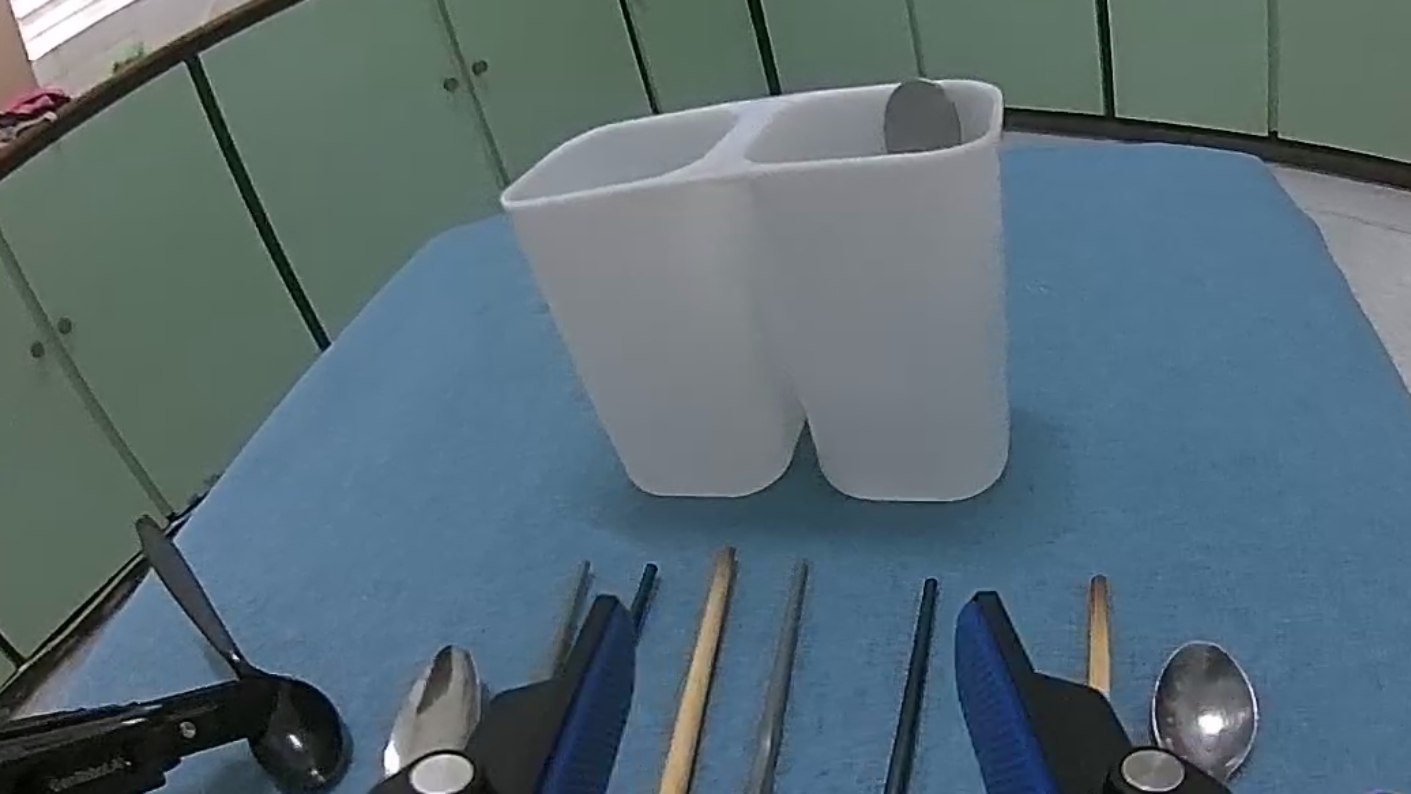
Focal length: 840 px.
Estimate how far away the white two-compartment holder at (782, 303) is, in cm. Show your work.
Real size ≈ 14.0 cm
Edge pixels: (543, 301), (1006, 290)
Apparent size = √((1006 − 543)² + (301 − 290)²) = 463 px
Depth = focal length × real size ÷ apparent size = 840 × 14.0 ÷ 463 = 25.4 cm
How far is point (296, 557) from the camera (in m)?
0.320
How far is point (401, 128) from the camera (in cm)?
136.5
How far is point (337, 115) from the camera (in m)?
1.261
